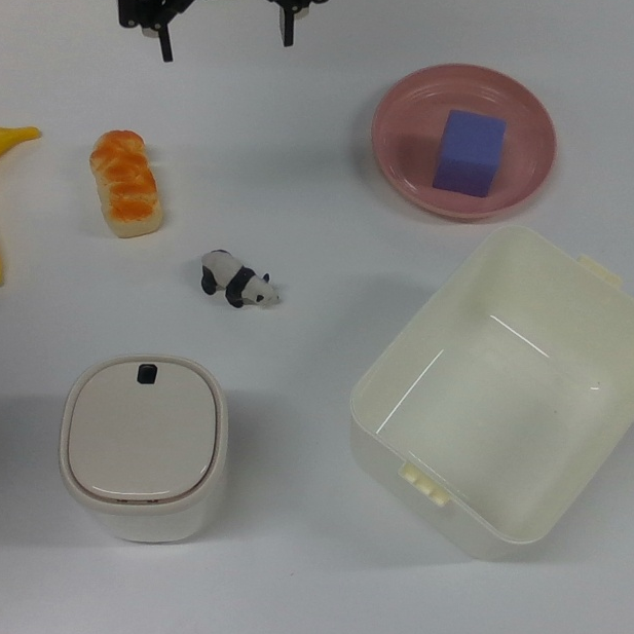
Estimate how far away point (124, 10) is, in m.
0.63
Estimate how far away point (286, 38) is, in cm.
69.5
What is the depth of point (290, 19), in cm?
67.2
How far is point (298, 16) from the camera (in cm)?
67.8
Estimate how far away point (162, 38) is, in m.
0.67
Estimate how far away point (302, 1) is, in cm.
65.8
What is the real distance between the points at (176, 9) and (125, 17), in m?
0.04
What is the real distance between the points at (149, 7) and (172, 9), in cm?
2.5
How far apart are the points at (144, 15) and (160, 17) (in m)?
0.01
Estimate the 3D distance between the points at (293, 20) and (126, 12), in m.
0.12
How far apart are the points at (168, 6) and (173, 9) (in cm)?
0.4
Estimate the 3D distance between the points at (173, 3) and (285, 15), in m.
0.09
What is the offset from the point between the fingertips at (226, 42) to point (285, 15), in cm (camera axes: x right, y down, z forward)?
4.5, -1.0, -3.0
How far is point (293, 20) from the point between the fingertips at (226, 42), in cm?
5.8
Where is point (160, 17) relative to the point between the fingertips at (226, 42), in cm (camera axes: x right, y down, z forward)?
-4.2, 0.0, -5.5
